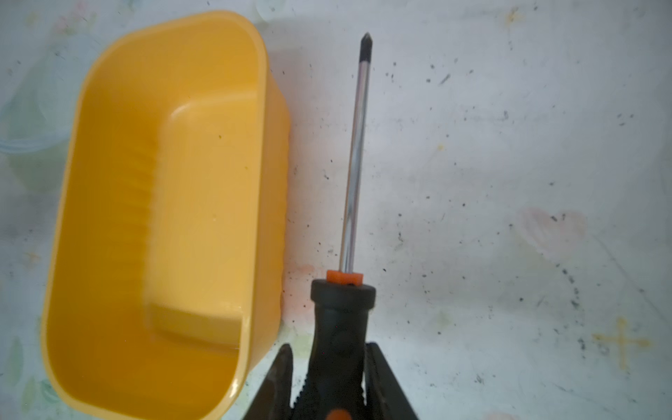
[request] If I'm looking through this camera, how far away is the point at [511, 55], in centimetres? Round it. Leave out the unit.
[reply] 17
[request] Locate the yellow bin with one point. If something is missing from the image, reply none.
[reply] [164, 218]
